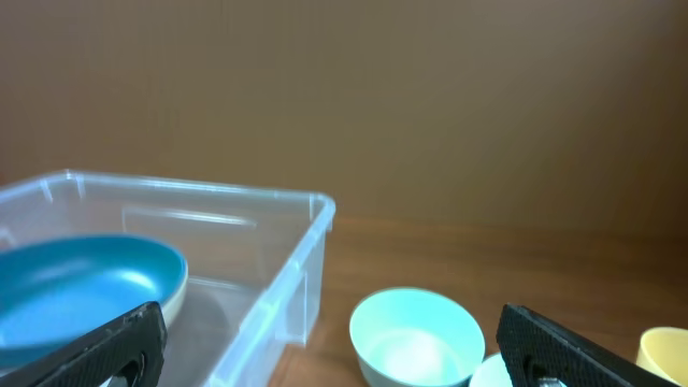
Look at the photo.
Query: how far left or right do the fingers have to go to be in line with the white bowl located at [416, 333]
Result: Right 7.8 centimetres.
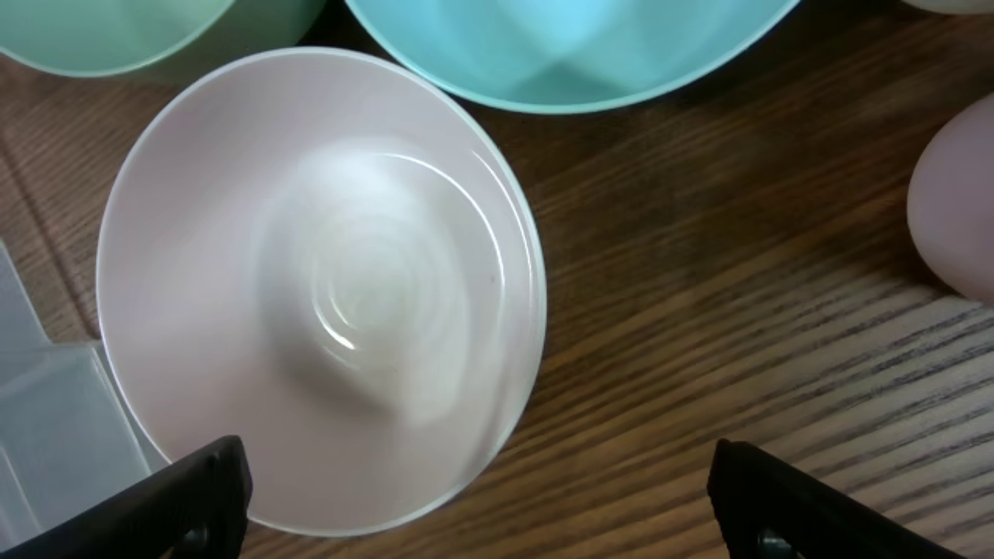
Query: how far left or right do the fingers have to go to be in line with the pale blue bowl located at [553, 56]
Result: Right 1.8 centimetres.
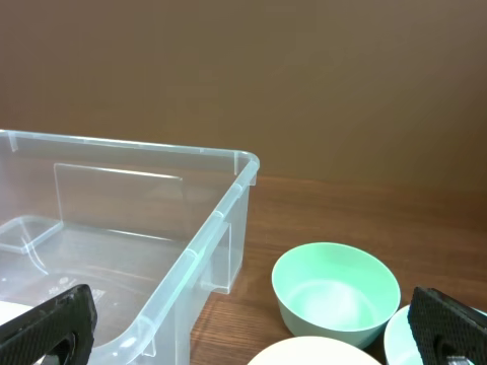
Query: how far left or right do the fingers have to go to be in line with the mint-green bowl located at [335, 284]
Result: Right 8.1 centimetres.
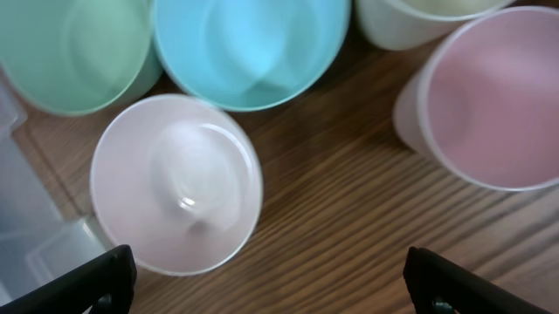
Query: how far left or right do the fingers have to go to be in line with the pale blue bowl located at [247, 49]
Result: Left 2.3 centimetres.
